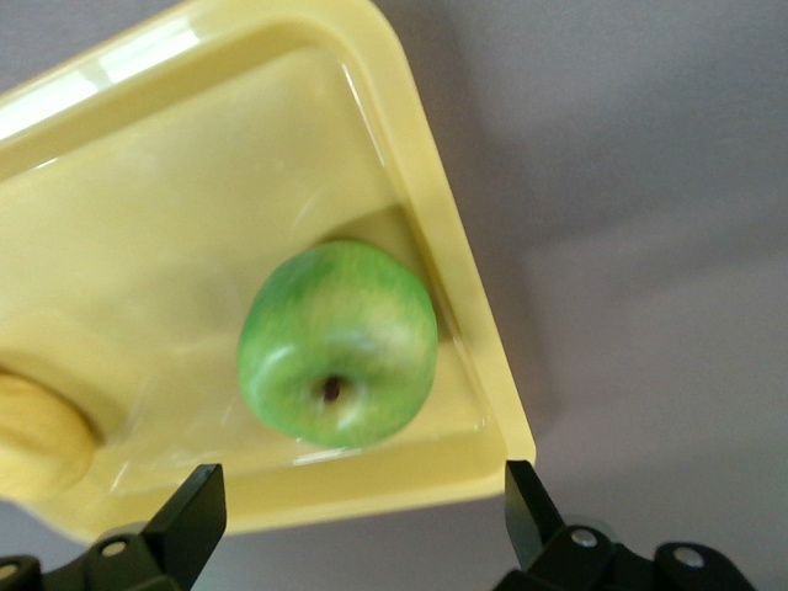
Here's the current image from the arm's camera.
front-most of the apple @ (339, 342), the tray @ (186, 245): the apple
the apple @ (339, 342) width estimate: 3 in
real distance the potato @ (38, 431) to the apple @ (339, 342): 9 in
